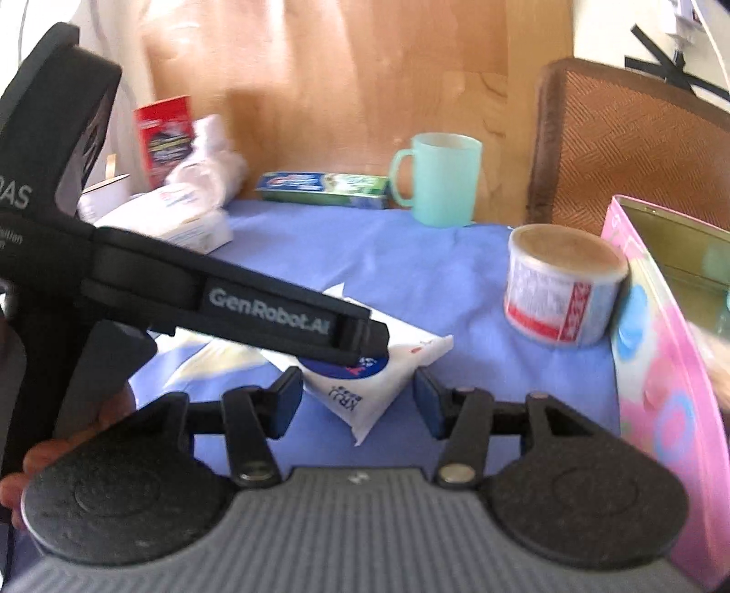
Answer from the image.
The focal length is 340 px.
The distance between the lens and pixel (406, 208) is 42cm.
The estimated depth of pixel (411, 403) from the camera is 16cm.
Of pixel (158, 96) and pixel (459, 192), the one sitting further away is pixel (158, 96).
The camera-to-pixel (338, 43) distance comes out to 40cm.
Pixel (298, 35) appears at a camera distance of 41cm.
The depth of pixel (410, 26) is 35cm.
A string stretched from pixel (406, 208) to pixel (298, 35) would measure 33cm.
